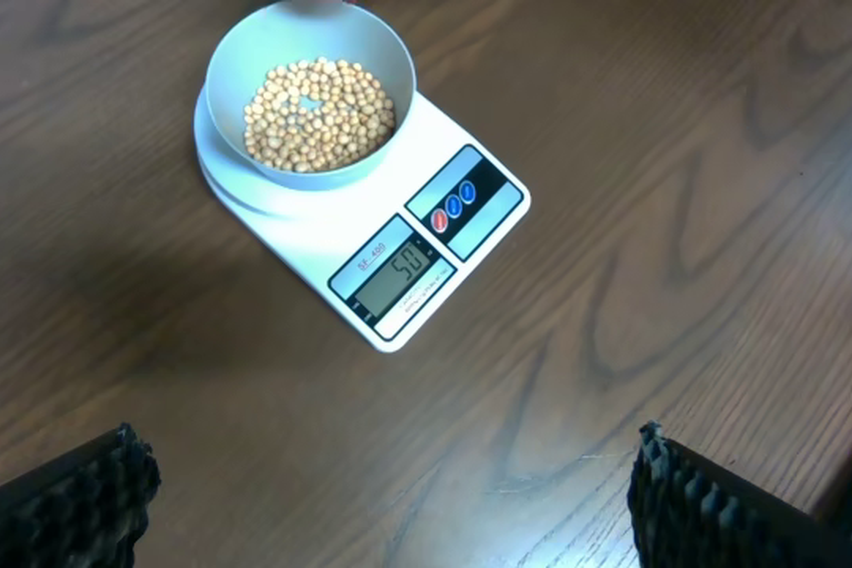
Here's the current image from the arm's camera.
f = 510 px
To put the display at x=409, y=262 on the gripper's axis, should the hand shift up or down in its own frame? down
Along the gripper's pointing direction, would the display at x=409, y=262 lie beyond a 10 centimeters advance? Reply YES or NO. YES
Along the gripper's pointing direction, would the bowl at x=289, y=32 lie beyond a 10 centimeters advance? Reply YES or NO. YES
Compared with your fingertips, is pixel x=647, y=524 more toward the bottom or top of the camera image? bottom
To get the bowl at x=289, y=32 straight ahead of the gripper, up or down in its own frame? up
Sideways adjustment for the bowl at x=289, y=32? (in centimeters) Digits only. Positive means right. -6.8
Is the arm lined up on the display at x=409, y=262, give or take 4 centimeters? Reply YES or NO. NO
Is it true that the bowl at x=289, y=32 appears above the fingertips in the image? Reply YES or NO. YES
